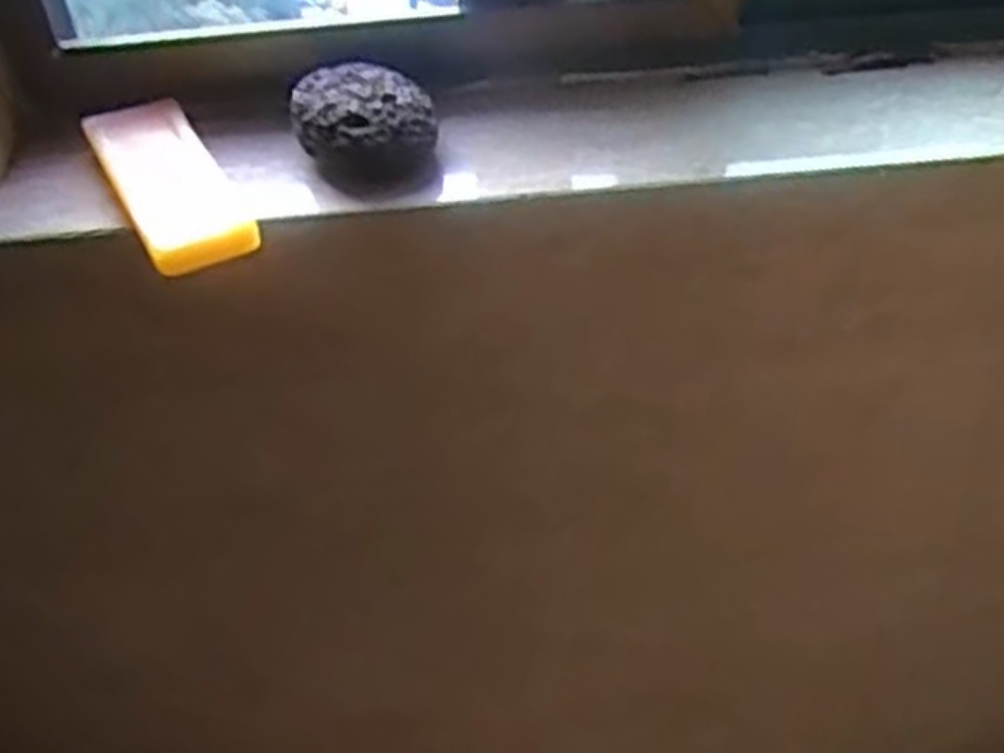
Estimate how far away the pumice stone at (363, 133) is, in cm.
59.3
